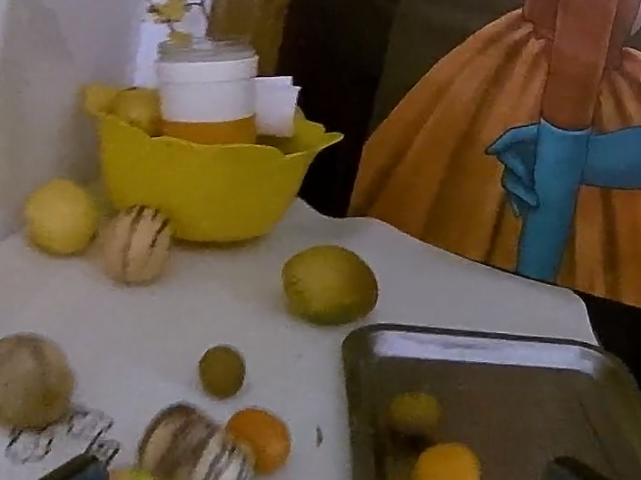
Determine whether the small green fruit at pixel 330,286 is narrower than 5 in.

Yep.

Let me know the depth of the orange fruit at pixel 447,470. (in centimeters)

The depth is 32 cm.

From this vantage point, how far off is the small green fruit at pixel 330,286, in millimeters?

Estimated at 461 mm.

